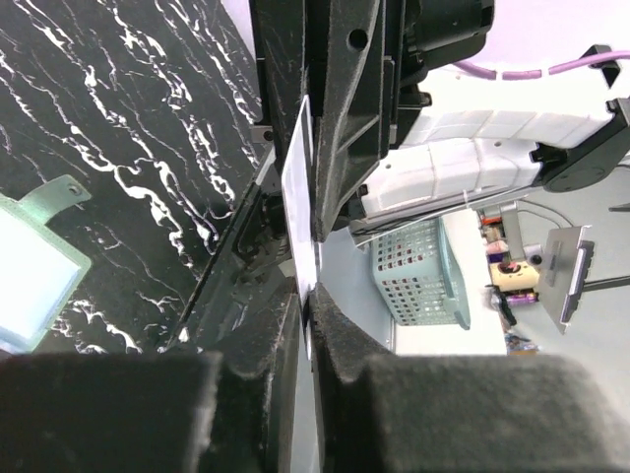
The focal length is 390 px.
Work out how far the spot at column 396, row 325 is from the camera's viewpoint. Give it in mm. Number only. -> 977
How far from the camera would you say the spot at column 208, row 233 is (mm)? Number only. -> 427
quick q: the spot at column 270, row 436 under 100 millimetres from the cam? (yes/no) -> yes
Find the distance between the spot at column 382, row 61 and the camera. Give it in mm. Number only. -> 177
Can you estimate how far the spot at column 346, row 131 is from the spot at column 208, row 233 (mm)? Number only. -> 286
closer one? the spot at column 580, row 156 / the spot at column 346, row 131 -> spot at column 346, row 131
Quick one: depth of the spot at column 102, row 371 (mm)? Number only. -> 33
